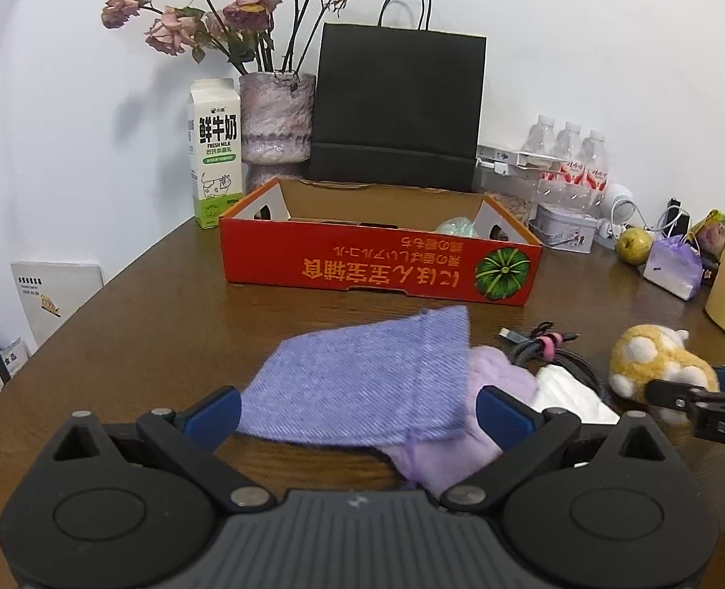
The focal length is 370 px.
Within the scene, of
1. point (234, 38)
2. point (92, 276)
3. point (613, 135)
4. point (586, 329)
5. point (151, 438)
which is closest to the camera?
point (151, 438)

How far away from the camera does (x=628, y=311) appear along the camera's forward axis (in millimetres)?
382

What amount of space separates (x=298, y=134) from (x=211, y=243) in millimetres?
210

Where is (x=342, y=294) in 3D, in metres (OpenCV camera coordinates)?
(-0.020, 0.000, 0.364)

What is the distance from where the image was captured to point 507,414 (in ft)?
0.361

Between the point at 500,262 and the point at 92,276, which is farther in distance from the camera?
the point at 92,276

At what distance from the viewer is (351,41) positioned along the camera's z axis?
1.506 ft

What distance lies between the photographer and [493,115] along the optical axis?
59.2 centimetres

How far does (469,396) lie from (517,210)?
0.480 m

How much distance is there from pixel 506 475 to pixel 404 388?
0.120 meters

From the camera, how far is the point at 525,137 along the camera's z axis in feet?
1.991

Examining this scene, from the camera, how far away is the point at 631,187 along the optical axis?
2.060ft

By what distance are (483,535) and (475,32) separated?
2.356ft

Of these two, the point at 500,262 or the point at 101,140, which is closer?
the point at 500,262

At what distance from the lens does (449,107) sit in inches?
19.22

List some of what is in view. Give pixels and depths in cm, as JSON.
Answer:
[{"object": "black paper bag", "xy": [395, 112], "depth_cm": 50.3}, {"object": "blue-purple cloth pouch", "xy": [366, 383], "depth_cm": 19.5}, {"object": "lilac towel", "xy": [500, 369], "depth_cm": 19.8}, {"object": "red cardboard box", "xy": [381, 270], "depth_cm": 35.5}, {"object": "milk carton", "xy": [215, 161], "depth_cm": 48.8}]

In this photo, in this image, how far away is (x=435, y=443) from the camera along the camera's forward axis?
6.21 inches

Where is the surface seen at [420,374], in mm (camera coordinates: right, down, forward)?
(31, 42, 190)
